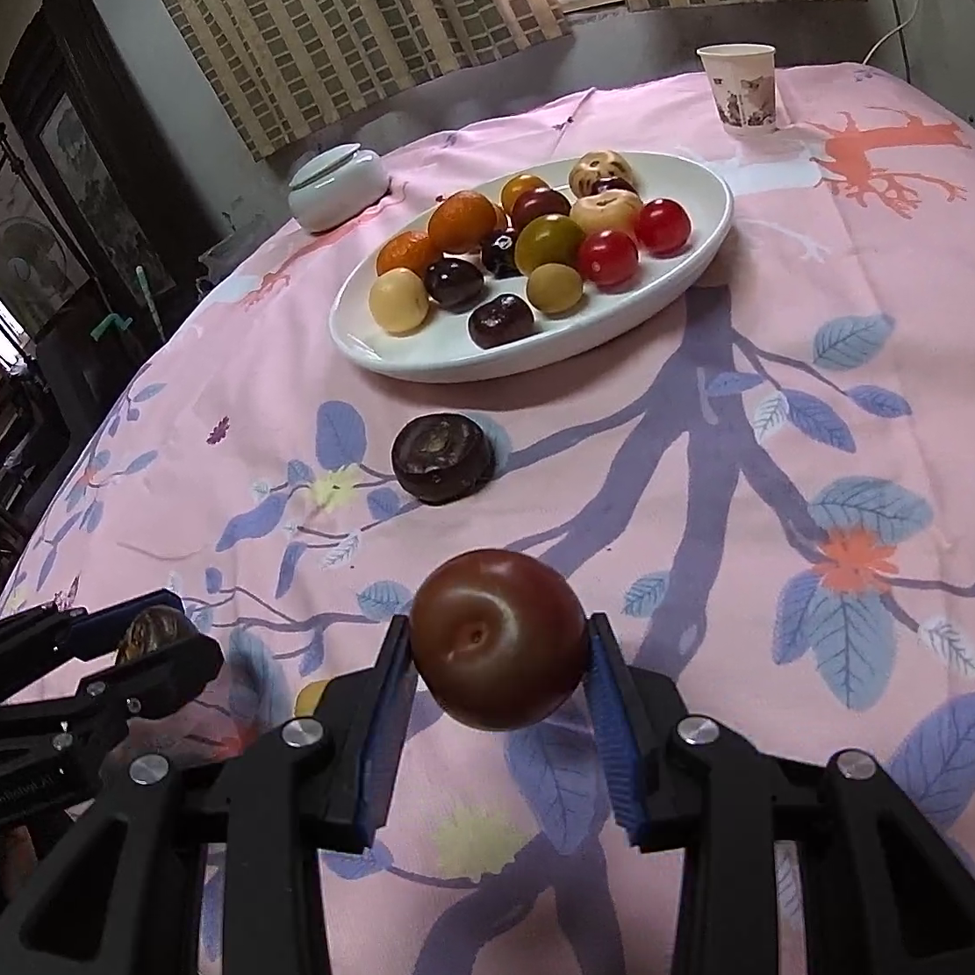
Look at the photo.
The width across the dark tomato works out to 3.7 centimetres.
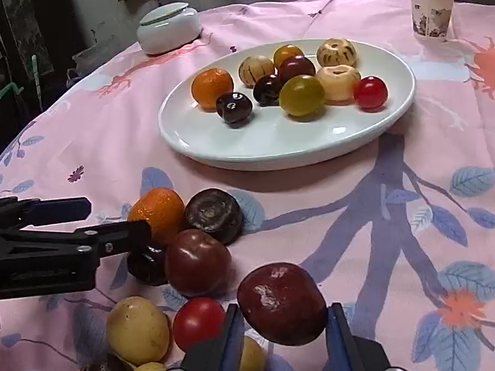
The width across the dark red plum works out to 2.8 centimetres.
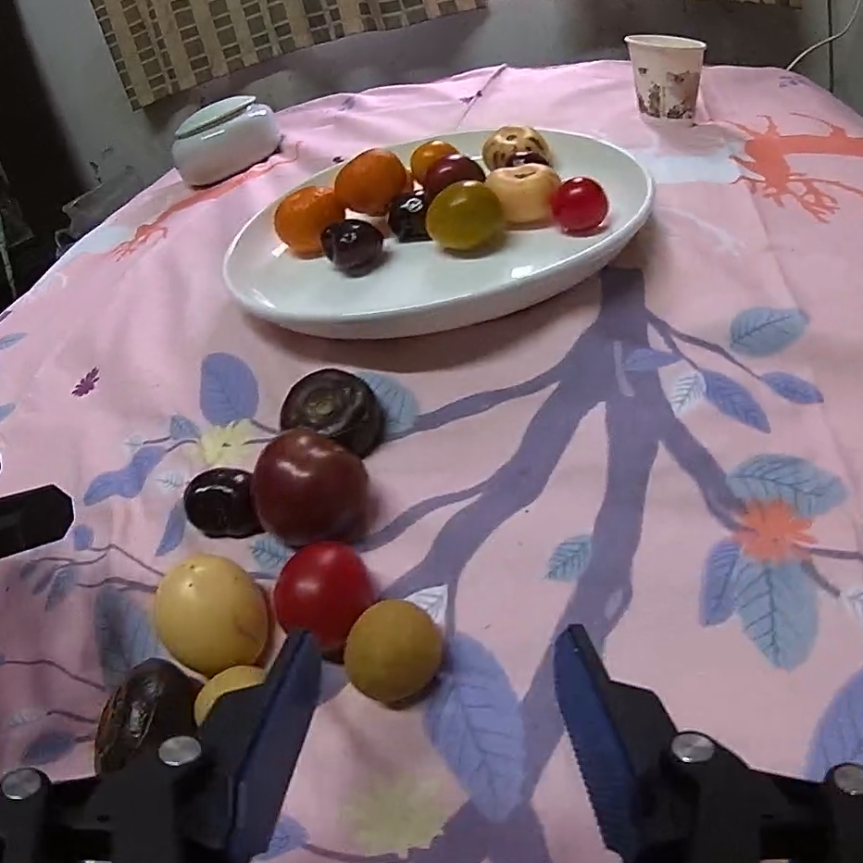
The width across the yellow plum works out to 2.7 centimetres.
